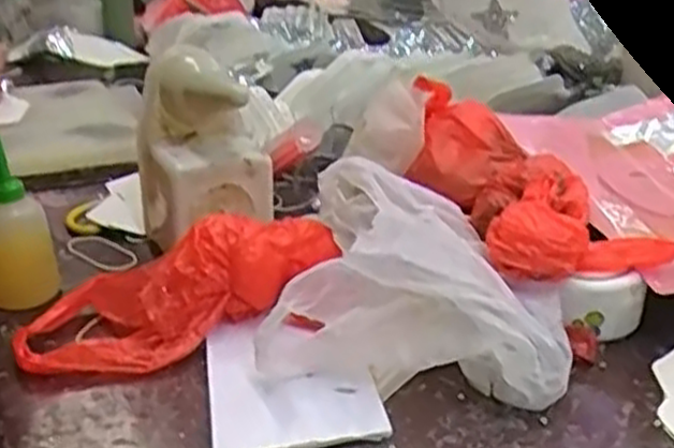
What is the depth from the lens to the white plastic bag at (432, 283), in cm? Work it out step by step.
Edges: (255, 339), (568, 341)
Real span across the line of sight ≈ 26.3 cm
Apparent span = √((568 − 255)² + (341 − 339)²) = 313 px
Focal length ≈ 830 px
Distance from the camera = focal length × real span / apparent span = 830 × 26.3 / 313 = 69.7 cm
